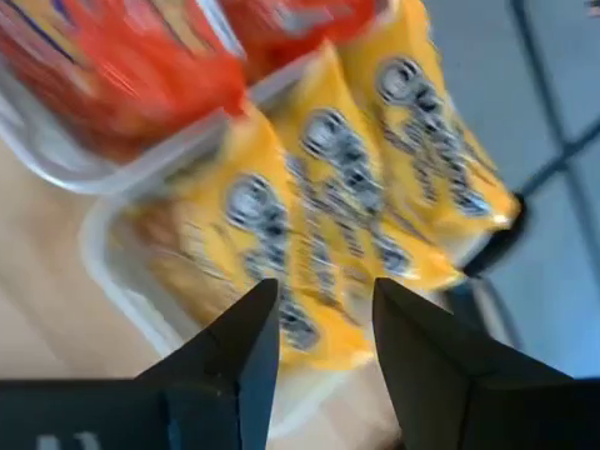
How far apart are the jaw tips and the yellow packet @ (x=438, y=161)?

It's 12.3cm.

